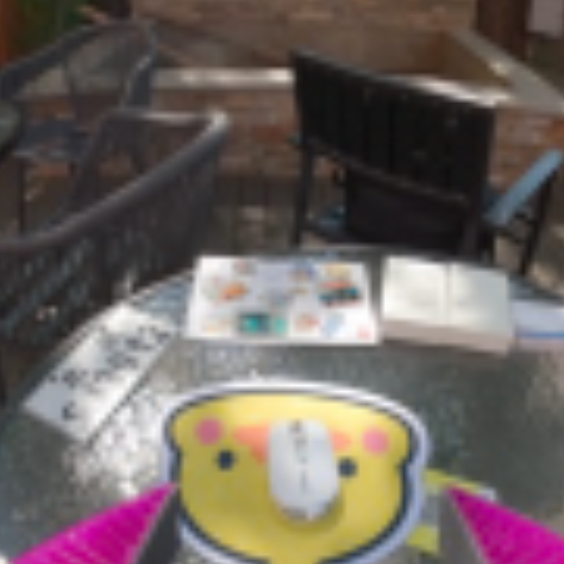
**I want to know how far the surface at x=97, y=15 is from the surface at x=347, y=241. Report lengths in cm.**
Best guess: 258.1 cm.

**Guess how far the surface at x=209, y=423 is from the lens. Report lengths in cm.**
I'd say 49.2 cm.

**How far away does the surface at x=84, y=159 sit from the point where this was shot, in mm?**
That's 1311 mm.

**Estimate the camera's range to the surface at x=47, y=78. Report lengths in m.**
About 2.349 m.

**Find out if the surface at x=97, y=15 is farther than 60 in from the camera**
yes

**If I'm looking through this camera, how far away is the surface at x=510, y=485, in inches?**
About 17.2 in from the camera.

